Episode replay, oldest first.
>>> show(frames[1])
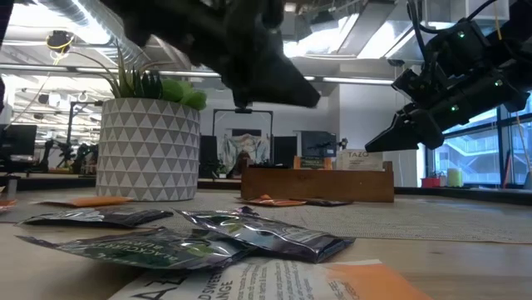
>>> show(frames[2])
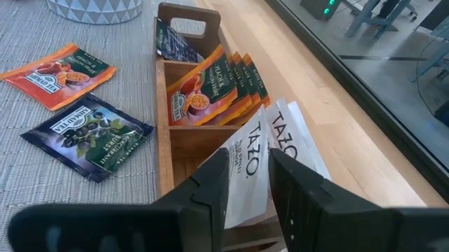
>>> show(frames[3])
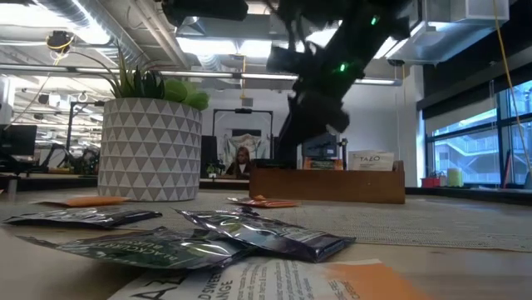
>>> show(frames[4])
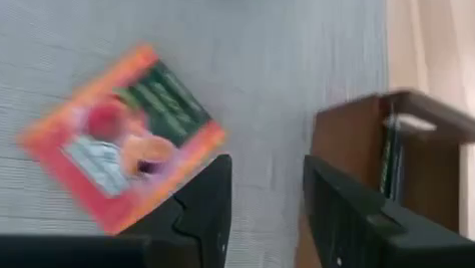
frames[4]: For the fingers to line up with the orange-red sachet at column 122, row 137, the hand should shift 6.5 centimetres left.
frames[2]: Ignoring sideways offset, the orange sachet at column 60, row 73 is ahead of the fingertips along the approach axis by 12.8 centimetres.
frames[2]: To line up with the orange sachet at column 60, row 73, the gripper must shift left.
